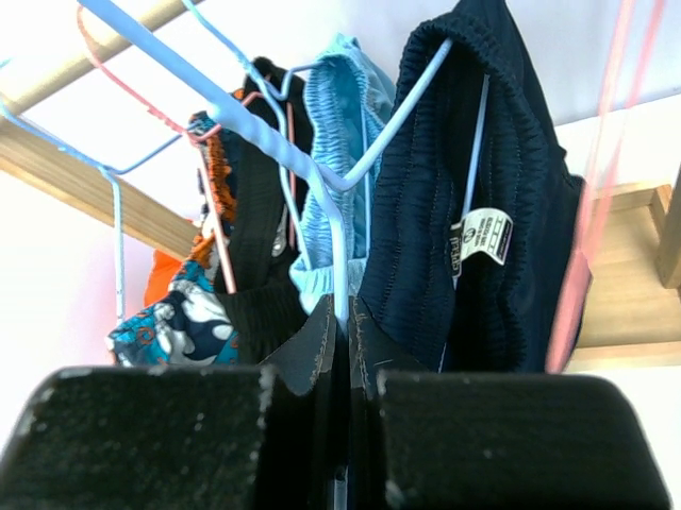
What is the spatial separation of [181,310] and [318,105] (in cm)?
22.0

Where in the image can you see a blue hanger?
(256, 128)

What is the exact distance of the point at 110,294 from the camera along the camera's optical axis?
941mm

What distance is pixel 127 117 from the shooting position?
74.3cm

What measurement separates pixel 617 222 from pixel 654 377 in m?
0.234

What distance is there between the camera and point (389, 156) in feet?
0.643

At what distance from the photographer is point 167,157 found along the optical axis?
0.833 m

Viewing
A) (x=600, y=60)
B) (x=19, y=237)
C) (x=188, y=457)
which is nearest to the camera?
(x=188, y=457)

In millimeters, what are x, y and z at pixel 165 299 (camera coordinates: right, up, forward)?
(-156, -25, 367)

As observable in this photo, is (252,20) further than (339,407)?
Yes

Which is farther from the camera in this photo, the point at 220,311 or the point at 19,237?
the point at 19,237

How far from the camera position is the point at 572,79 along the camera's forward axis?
24.68 inches

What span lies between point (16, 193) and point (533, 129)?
957 mm

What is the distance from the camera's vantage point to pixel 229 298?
29.5cm

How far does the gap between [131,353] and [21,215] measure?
0.679 m

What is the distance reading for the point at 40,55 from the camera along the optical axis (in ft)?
0.830

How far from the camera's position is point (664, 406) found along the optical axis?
1.598 ft

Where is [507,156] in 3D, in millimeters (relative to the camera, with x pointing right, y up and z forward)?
(81, 56, 201)
